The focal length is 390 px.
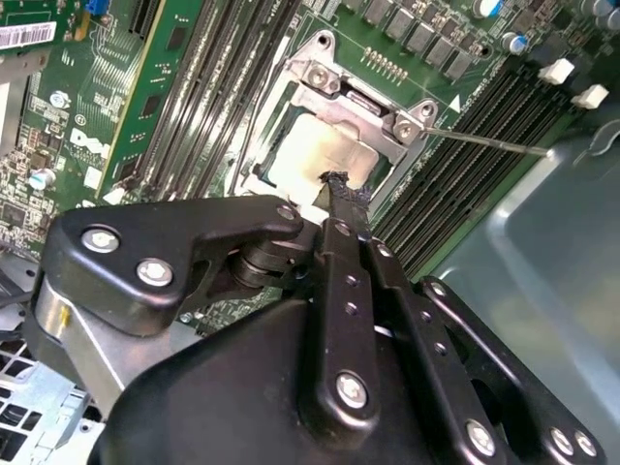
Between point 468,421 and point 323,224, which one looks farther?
point 323,224

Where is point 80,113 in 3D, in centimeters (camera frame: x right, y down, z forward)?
(-10.8, -5.5, 18.0)

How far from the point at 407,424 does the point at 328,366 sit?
20 mm

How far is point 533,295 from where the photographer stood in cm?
16.0

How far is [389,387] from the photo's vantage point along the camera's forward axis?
76 millimetres

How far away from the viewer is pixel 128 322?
0.067 metres

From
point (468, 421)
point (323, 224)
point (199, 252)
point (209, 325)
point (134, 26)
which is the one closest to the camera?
point (468, 421)

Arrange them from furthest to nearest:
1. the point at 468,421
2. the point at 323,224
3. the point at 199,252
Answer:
the point at 323,224
the point at 199,252
the point at 468,421

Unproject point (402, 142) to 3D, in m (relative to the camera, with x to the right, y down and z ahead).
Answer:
(0.044, -0.041, 0.181)

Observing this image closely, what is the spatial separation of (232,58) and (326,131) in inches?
2.00

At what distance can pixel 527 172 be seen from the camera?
192mm

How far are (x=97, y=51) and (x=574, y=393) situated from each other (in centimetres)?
22.8

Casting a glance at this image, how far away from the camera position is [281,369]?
6.9 cm

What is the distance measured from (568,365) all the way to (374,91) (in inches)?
5.11

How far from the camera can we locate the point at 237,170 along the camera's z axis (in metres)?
0.181

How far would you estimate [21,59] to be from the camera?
13.3 cm

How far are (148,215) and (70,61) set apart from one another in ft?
0.428

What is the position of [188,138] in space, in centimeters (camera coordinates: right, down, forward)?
(-5.7, -4.4, 18.2)

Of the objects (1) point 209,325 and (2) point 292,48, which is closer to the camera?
(2) point 292,48

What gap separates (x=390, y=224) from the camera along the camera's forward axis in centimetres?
20.6

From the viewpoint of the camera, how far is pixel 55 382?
0.799ft

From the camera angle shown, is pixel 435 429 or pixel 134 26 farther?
pixel 134 26

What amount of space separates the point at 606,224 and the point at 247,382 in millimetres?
152
